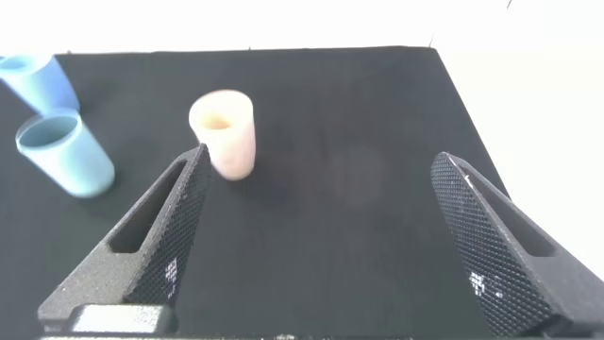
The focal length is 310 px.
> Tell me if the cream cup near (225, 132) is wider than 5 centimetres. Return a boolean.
True
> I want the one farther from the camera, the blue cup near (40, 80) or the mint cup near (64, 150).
The blue cup.
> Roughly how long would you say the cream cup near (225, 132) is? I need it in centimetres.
11 centimetres.
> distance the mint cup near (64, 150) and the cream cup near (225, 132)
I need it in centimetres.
20 centimetres.
